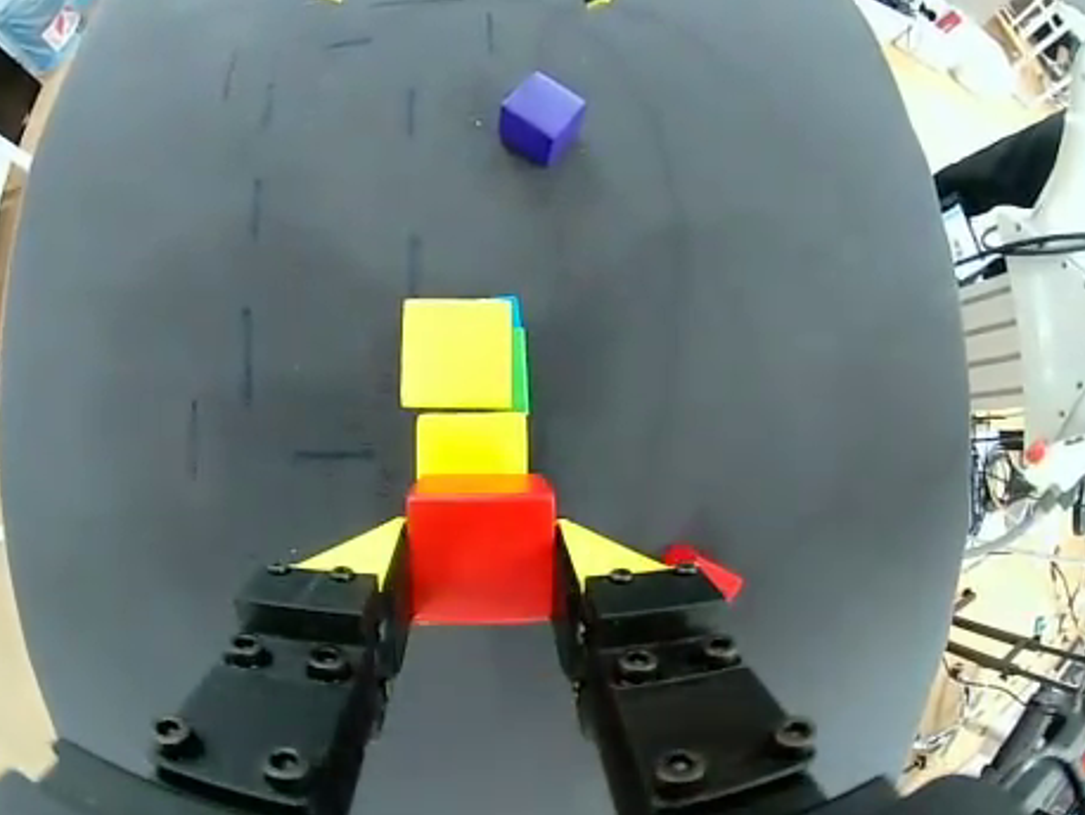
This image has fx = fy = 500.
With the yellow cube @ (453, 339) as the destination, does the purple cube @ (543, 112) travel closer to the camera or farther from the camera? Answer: closer
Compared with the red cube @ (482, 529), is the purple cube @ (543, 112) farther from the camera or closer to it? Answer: farther
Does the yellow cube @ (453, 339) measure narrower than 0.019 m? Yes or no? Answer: No
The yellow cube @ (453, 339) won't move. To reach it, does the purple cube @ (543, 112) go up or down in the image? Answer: down
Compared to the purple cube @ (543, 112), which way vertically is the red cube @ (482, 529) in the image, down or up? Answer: down
